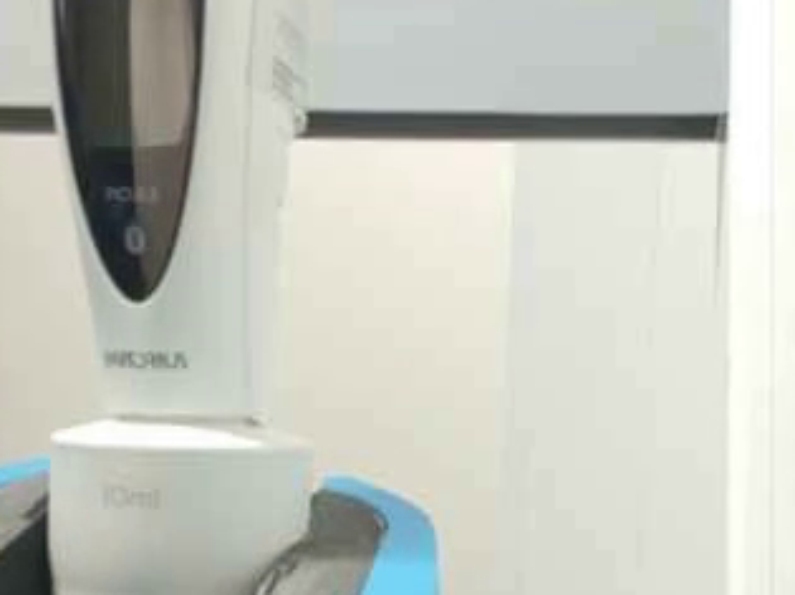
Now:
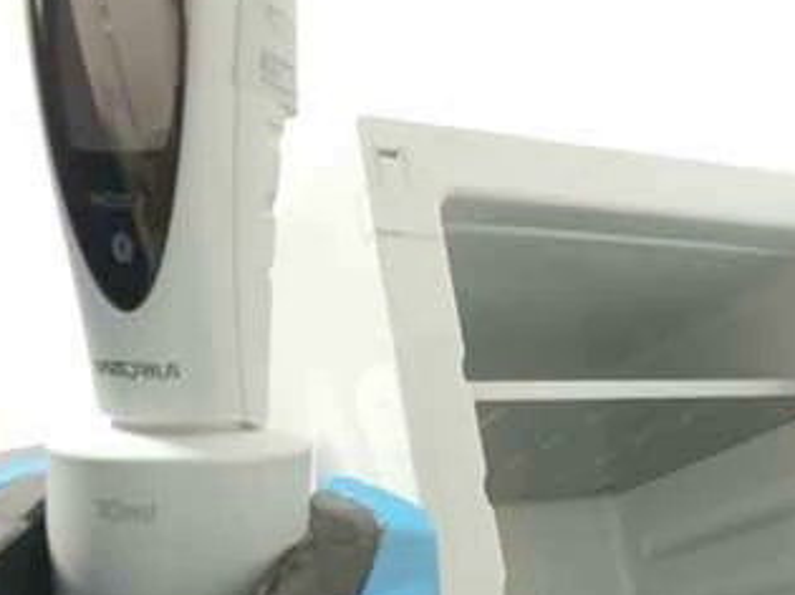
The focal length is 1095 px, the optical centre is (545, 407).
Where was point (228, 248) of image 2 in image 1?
moved
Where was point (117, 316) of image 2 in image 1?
moved
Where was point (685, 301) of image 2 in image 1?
out of view
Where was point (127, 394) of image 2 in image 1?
moved
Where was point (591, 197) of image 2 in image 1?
out of view
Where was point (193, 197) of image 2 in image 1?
moved
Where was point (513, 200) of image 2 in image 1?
out of view
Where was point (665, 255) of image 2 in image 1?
out of view
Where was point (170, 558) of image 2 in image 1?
moved
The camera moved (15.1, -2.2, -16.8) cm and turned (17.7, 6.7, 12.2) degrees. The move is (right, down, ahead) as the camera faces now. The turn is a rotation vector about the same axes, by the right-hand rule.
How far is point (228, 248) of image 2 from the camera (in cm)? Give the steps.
In image 1: it moved, so can't triangulate
Depth by eye ≈ 11.2 cm
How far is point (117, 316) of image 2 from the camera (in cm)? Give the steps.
In image 1: it moved, so can't triangulate
Depth by eye ≈ 11.2 cm
